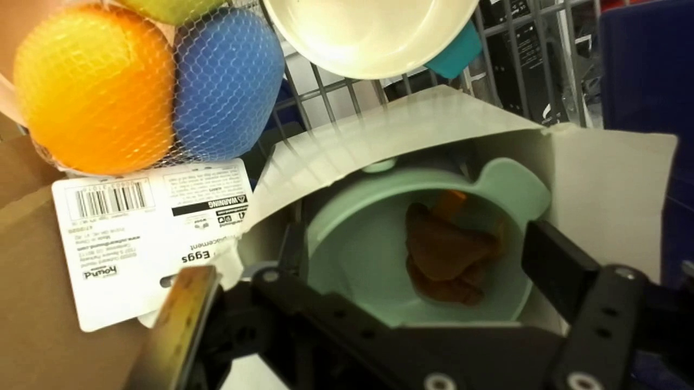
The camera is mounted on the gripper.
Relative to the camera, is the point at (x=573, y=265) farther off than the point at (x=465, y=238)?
no

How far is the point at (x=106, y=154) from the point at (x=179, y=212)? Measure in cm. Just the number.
5.0

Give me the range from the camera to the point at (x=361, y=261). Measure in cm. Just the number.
23.6

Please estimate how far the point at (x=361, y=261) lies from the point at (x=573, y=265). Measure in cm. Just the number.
12.7

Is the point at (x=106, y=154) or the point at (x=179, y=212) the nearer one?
point at (x=106, y=154)

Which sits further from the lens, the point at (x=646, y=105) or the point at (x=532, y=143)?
point at (x=646, y=105)

